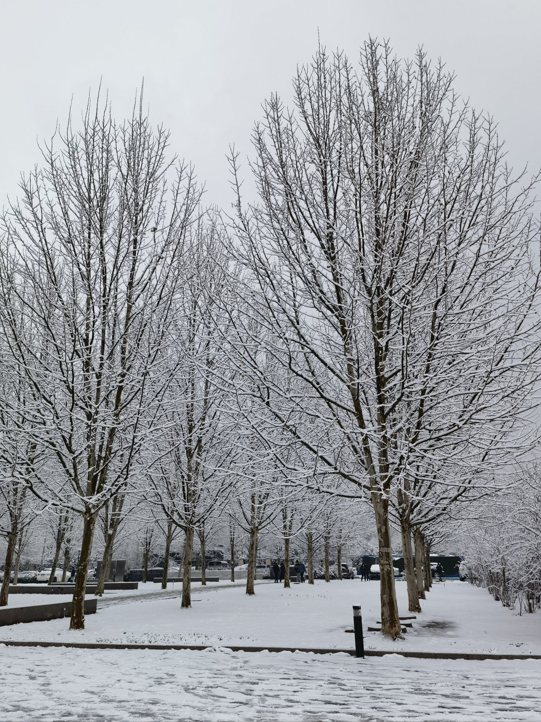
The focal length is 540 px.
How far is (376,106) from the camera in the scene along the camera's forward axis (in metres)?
10.5

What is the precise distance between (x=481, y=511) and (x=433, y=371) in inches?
453

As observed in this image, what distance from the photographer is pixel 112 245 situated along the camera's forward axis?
40.7 feet

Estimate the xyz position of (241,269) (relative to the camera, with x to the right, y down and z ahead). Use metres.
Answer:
(-0.73, -2.28, 13.39)

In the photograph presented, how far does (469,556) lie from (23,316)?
32.4 meters

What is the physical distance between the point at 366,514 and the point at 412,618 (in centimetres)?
1251

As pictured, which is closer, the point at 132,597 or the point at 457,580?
the point at 132,597

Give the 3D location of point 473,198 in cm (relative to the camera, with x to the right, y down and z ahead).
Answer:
(381, -304, 1005)

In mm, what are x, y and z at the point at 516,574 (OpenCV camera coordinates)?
(8370, 7252, 18234)

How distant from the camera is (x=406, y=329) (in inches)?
393

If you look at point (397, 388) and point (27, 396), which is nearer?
point (397, 388)

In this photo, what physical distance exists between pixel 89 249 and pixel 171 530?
16928 mm

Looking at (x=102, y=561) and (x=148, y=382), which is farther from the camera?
(x=102, y=561)

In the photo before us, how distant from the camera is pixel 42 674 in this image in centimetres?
679

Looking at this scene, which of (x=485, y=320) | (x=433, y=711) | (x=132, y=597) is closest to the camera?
(x=433, y=711)

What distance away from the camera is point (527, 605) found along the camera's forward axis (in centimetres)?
1706

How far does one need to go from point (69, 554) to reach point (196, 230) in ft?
80.3

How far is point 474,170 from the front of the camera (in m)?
10.5

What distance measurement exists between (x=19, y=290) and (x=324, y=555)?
3464 cm

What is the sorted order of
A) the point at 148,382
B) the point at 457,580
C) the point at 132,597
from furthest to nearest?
the point at 457,580, the point at 132,597, the point at 148,382

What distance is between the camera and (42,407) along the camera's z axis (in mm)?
11352

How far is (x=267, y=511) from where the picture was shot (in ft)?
71.2

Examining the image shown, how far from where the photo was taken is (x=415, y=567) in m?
25.6
